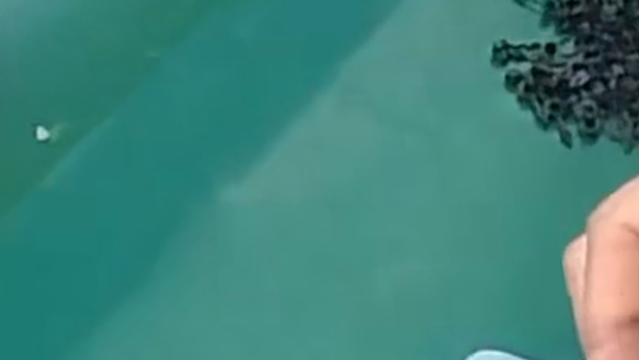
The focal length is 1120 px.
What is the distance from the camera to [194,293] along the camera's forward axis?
327 mm

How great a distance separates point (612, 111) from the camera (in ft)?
1.180

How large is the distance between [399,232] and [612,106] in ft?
0.280

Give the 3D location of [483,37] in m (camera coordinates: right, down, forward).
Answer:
(0.056, -0.049, 0.381)

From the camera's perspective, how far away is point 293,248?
334mm

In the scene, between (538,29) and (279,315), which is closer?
(279,315)

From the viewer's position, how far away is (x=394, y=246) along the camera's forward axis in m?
0.335

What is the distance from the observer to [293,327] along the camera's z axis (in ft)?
1.062

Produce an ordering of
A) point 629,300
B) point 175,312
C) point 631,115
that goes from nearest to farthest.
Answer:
point 629,300, point 175,312, point 631,115

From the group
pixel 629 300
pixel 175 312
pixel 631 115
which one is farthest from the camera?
pixel 631 115

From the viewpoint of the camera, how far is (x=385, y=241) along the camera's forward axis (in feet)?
1.101

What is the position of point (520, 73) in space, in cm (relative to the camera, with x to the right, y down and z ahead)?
(6.7, -3.5, 36.9)

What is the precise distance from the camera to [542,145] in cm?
35.8

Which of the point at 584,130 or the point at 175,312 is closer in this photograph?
the point at 175,312

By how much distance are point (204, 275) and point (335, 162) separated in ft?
0.174

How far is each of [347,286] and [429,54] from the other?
92 millimetres

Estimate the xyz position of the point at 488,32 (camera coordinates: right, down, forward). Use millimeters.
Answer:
(58, -51, 382)

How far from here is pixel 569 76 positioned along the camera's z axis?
366mm

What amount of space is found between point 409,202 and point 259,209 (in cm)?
4.5

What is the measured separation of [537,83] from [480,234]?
60 mm

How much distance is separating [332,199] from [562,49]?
9.9cm

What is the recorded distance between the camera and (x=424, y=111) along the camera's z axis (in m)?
0.360
